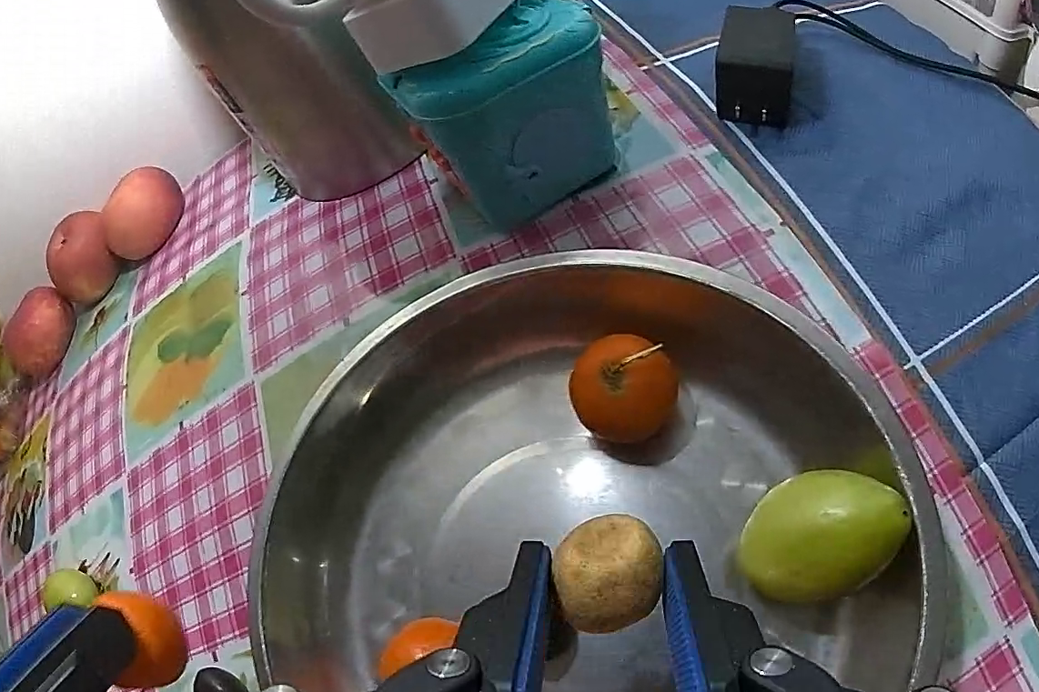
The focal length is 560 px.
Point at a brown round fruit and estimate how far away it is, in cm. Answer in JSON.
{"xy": [610, 559], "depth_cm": 11.4}
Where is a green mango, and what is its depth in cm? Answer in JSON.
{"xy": [818, 535], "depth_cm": 14.3}
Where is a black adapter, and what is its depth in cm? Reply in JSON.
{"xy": [751, 58], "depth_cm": 21.5}
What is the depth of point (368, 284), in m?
0.253
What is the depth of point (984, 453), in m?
0.175
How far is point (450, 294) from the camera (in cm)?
19.9
